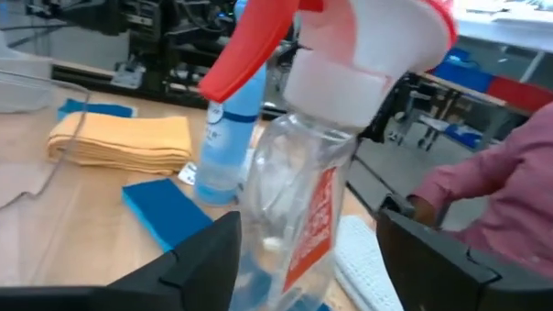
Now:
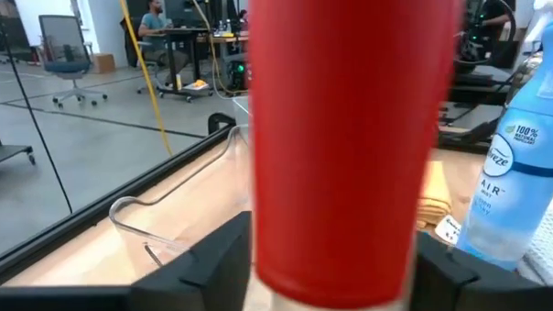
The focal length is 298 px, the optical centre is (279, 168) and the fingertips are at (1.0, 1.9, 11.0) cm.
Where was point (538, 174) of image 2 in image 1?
[239, 121]
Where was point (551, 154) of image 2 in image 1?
[245, 104]
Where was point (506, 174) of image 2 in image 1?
[220, 121]
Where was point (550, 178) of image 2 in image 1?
[246, 123]
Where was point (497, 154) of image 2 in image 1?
[213, 105]
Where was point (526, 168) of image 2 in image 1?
[232, 116]
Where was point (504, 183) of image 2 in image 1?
[219, 129]
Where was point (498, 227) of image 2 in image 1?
[219, 164]
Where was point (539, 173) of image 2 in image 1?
[240, 120]
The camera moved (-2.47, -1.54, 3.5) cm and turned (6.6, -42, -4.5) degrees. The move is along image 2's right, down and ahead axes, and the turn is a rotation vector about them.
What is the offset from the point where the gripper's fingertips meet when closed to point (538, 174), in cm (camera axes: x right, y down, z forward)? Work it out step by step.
Match in image 1: (239, 121)
Lens distortion: too large to triangulate
Estimated depth ≈ 25.1 cm
Right of the camera ≈ 22.2 cm
Down from the camera ≈ 0.6 cm
From the fingertips = (right, down, depth) - fingertips = (22.2, 0.6, 25.1) - (1.0, 1.9, 11.0) = (21.2, -1.3, 14.1) cm
Would closing now pinch that exact spot? no
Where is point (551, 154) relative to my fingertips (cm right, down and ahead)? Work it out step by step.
Match in image 1: (245, 104)
Lens distortion: too large to triangulate
Estimated depth ≈ 24.3 cm
Right of the camera ≈ 22.5 cm
Down from the camera ≈ -1.1 cm
From the fingertips = (right, down, depth) - fingertips = (22.5, -1.1, 24.3) - (1.0, 1.9, 11.0) = (21.5, -3.0, 13.3) cm
Would closing now pinch that exact spot? no
